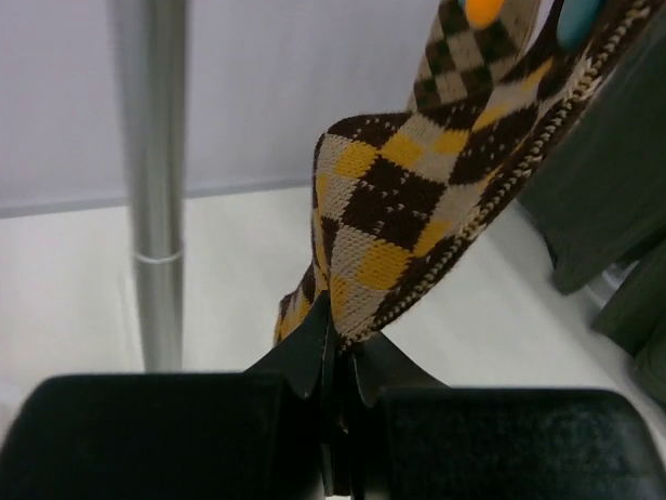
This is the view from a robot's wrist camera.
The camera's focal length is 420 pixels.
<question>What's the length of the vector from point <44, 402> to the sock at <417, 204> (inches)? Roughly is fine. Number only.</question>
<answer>3</answer>
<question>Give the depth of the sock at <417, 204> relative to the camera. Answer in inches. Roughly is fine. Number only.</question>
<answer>4</answer>
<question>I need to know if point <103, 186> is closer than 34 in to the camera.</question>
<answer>yes</answer>
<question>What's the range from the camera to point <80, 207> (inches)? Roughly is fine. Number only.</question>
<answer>21</answer>
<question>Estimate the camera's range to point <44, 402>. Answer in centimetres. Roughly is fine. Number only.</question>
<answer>3</answer>
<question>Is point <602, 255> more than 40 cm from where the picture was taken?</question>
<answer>yes</answer>
